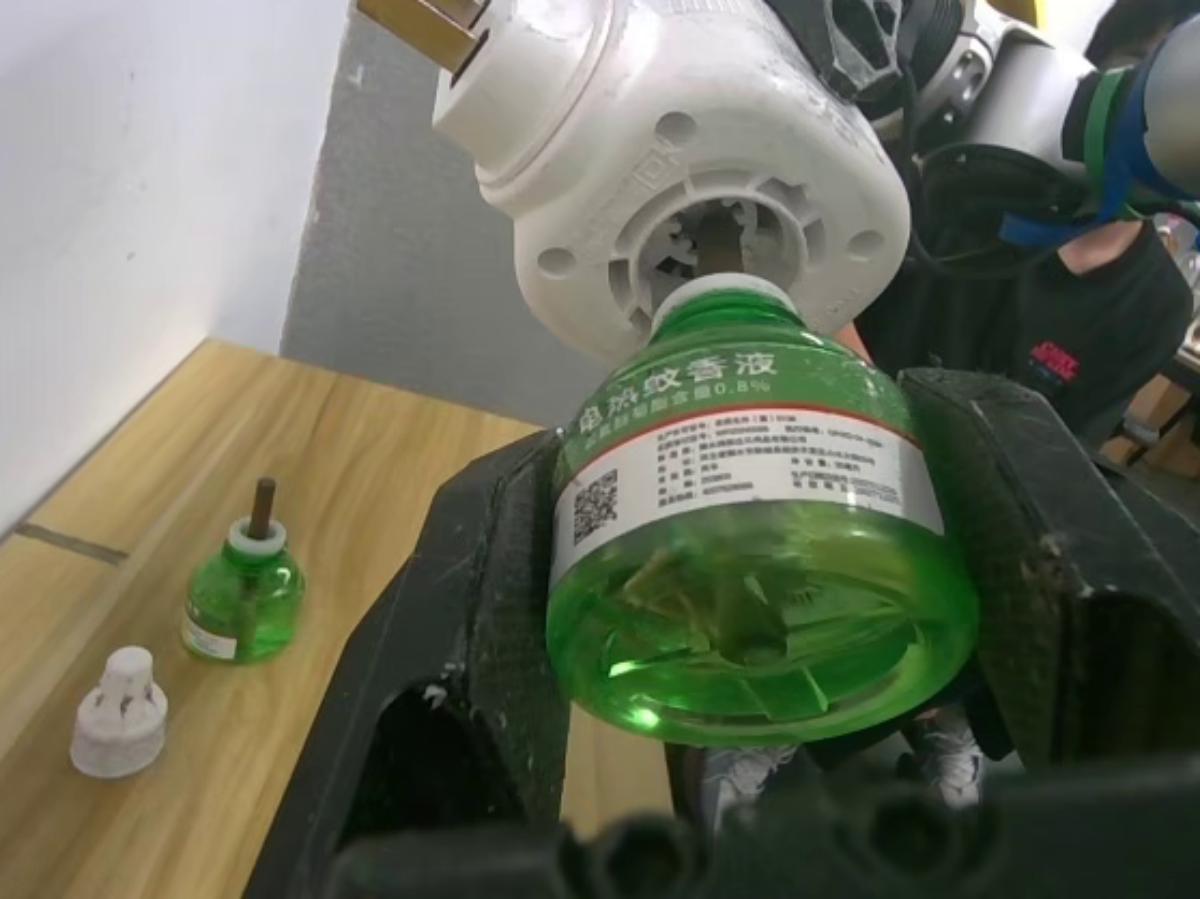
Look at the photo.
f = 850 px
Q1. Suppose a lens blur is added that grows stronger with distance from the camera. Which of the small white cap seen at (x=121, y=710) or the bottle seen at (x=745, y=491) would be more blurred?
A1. the small white cap

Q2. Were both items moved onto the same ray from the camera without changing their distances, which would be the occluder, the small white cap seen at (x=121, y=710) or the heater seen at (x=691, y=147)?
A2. the heater

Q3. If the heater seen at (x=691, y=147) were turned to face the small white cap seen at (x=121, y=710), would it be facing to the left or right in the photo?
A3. left

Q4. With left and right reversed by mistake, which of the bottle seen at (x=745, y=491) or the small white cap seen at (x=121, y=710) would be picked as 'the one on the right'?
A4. the small white cap

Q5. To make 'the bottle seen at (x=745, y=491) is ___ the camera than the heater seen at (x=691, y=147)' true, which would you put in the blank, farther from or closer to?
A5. closer to

